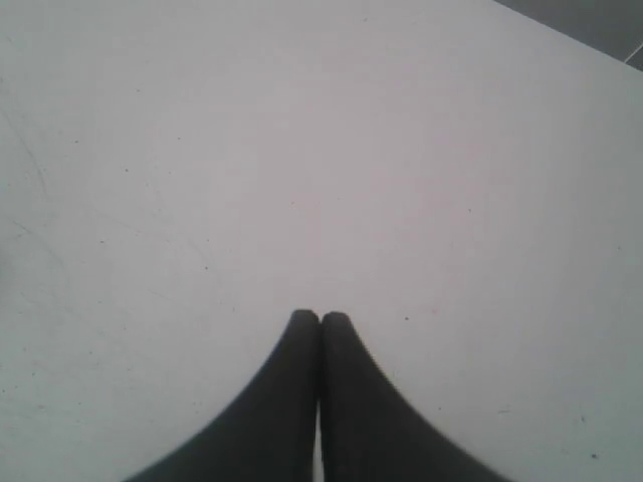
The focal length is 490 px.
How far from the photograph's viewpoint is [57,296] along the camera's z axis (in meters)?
0.26

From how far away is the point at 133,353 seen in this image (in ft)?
0.83

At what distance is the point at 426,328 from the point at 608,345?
0.398 feet

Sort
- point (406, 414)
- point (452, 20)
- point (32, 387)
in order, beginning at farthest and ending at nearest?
point (452, 20) → point (32, 387) → point (406, 414)

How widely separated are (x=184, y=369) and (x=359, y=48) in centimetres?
27.1

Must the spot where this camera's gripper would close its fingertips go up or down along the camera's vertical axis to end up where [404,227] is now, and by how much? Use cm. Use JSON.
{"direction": "up", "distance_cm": 2.7}

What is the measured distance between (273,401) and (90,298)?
0.710 feet

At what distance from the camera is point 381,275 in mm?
304

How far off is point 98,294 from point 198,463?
8.97 inches

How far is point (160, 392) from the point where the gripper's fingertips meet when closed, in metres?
0.16

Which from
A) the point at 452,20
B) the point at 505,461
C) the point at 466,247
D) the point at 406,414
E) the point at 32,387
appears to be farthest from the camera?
the point at 452,20

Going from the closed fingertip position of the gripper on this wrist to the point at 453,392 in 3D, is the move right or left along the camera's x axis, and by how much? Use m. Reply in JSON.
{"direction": "right", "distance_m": 0.076}

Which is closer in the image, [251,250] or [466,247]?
[251,250]

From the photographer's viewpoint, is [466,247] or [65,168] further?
[466,247]

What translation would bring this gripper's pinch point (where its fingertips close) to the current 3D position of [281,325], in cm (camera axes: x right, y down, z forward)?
(-2.1, 2.7, 15.7)

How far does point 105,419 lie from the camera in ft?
0.78

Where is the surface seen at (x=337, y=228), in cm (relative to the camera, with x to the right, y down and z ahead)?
(1.1, 0.5, 31.3)

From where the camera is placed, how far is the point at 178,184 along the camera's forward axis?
304 mm

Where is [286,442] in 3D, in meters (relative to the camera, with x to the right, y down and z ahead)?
(-0.004, 0.030, 0.067)

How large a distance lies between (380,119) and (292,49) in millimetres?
87

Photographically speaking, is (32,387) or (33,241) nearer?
(32,387)

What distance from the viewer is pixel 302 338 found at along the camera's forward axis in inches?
3.94

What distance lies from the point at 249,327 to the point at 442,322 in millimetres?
115

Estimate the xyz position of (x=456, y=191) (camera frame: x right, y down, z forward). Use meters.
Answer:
(0.096, -0.020, 0.347)

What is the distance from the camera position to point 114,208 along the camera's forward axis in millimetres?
288

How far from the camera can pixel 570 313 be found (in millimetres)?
321

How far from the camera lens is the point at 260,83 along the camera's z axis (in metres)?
0.35
